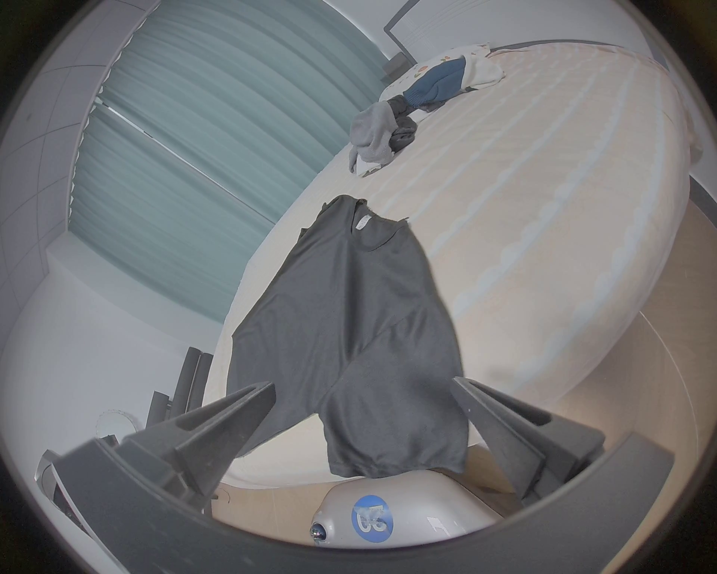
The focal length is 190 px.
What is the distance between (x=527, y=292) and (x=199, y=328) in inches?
112.72

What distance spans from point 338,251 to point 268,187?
4.911ft

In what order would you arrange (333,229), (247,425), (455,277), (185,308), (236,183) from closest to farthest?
1. (247,425)
2. (455,277)
3. (333,229)
4. (236,183)
5. (185,308)

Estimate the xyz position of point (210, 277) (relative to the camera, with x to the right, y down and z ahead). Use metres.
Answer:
(-1.630, -0.103, 1.814)

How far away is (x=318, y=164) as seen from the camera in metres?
1.404

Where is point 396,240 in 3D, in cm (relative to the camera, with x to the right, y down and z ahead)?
(5.2, -6.3, 25.4)

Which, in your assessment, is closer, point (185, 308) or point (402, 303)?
point (402, 303)

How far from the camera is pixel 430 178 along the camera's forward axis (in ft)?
0.911

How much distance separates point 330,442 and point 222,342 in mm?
936

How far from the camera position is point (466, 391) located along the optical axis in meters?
0.074

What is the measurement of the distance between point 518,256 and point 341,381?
21.1cm

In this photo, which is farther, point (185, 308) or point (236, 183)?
point (185, 308)

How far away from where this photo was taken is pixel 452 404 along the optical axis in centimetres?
11.8

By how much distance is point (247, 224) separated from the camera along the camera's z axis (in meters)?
1.568

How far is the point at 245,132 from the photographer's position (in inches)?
43.16

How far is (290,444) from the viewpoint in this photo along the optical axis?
0.678ft

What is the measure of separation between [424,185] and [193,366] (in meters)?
2.591

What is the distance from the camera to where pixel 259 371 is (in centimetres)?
35.3

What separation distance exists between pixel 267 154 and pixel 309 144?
345 millimetres

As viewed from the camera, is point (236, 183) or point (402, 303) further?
point (236, 183)

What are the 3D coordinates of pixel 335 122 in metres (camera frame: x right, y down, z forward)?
(-0.175, -1.283, 1.223)

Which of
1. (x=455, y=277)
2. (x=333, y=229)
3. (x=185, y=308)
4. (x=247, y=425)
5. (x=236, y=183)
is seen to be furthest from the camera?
(x=185, y=308)

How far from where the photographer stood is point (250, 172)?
1308 mm
